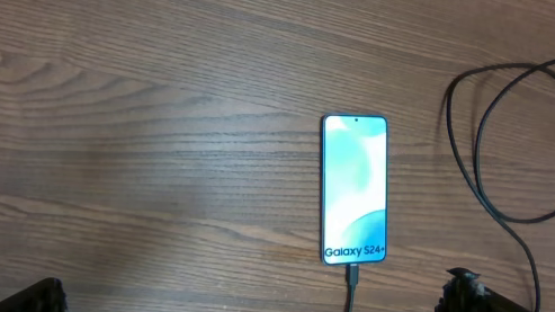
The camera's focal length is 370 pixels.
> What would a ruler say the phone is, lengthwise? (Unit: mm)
157
